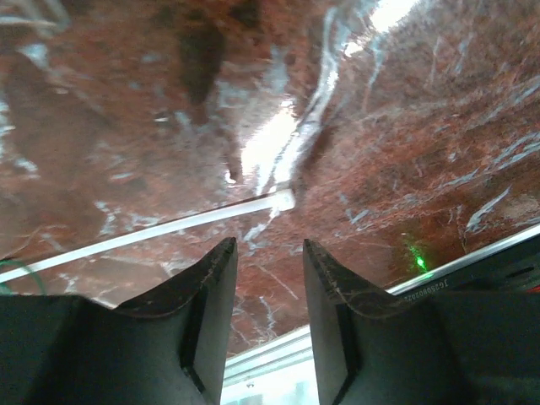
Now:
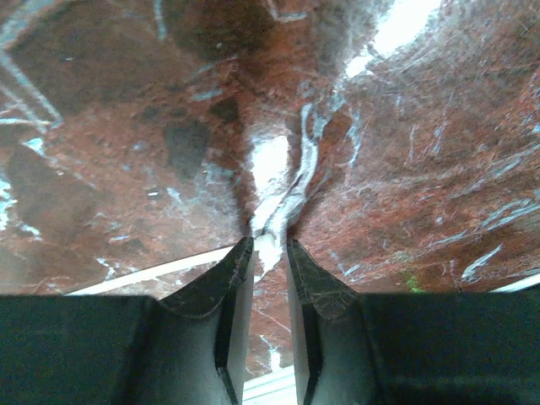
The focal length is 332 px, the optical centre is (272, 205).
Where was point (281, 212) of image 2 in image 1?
[294, 144]
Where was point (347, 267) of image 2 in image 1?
[355, 213]
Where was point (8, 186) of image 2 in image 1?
[6, 108]
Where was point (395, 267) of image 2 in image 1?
[402, 214]
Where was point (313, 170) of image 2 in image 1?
[331, 93]
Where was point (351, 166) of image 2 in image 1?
[370, 88]
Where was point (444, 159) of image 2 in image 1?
[465, 80]
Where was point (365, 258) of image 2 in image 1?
[374, 202]
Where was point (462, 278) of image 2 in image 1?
[467, 227]
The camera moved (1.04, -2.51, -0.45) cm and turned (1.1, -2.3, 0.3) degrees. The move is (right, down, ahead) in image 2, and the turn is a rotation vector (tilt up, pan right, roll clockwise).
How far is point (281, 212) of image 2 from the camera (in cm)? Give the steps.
Same point in image 1: (294, 144)
Lens distortion: small
With the camera's turn undone = (294, 144) rotated by (-1.1, 2.3, -0.3) degrees = (307, 150)
Disparity in y = 150 - 212 = -62 px
Pixels from centre = 150 - 205 = -55 px
Depth = (focal length * move down - pixels from centre * move ahead) / disparity = (332 * (-2.51) - (-55) * (-0.45)) / (-62) = (-833.32 - 24.75) / (-62) = -858.07 / (-62) = 13.8 cm
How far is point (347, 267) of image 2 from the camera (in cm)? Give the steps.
Same point in image 1: (355, 213)
Lens distortion: small
With the camera's turn undone = (355, 213) rotated by (-1.1, 2.3, -0.3) degrees = (369, 219)
Disparity in y = 219 - 267 = -48 px
Pixels from centre = 219 - 205 = 14 px
Depth = (focal length * move down - pixels from centre * move ahead) / disparity = (332 * (-2.51) - 14 * (-0.45)) / (-48) = (-833.32 - (-6.3)) / (-48) = -827.02 / (-48) = 17.2 cm
